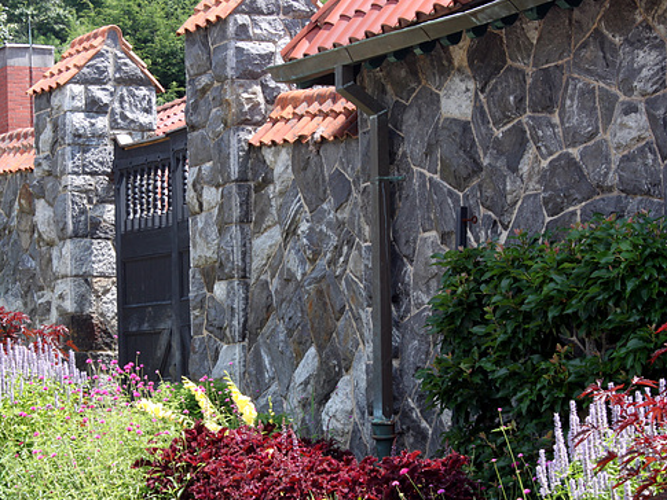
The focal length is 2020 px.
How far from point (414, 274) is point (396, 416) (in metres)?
1.05

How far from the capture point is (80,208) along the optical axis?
2238cm

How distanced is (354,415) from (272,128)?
11.0ft

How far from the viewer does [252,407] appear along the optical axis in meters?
14.8

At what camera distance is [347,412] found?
15271mm

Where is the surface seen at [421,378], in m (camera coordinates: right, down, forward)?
(0.53, 0.77, 12.07)

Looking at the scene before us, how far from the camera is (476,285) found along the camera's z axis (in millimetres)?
11492

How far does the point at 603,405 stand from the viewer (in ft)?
24.5

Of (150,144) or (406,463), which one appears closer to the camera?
(406,463)

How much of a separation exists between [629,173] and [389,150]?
3545mm

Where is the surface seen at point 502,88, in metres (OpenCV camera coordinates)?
(1.02, -0.98, 12.21)

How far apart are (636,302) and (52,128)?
14.3 m

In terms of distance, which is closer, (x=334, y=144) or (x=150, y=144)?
(x=334, y=144)

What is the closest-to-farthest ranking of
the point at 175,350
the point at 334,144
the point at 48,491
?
the point at 48,491, the point at 334,144, the point at 175,350

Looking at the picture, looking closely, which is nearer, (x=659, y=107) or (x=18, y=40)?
(x=659, y=107)

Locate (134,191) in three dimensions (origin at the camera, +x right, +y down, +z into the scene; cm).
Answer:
(-221, -65, 2230)

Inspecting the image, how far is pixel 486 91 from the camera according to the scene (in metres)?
12.4

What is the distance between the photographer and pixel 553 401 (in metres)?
10.4

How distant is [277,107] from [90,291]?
5220 millimetres

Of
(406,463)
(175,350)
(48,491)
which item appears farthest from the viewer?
(175,350)

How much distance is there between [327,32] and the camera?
1432cm

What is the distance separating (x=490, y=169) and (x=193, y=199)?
281 inches

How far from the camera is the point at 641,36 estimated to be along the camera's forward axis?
10.6 meters
